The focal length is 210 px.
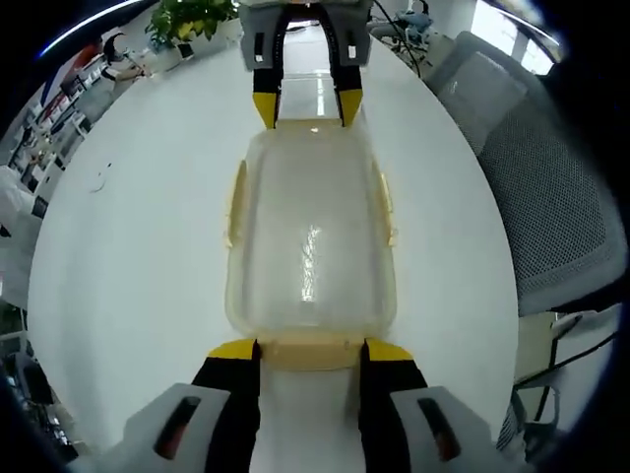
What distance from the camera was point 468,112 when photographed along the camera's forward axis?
234 millimetres

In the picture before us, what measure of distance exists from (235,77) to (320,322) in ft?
1.41

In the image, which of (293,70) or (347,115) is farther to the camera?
(293,70)

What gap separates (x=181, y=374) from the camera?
0.12 m

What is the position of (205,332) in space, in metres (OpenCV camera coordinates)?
(-0.082, 0.068, 0.135)

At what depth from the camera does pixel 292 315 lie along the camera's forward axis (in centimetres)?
12.6

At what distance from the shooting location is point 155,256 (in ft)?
0.52

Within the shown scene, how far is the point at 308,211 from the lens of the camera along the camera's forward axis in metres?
0.15

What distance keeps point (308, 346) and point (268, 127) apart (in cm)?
17.9

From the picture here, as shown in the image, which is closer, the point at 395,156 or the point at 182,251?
the point at 182,251

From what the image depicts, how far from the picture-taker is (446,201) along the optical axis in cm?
16.8

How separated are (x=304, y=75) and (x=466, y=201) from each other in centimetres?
30.8

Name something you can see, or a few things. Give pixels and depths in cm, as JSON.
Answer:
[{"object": "end latch", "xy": [310, 352], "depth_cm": 10.7}]

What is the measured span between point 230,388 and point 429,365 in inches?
5.42

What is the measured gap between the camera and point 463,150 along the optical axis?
0.645ft

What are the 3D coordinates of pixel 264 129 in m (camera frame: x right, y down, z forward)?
(-0.054, -0.130, 0.208)

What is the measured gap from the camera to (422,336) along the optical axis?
128 mm

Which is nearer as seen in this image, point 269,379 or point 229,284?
point 269,379
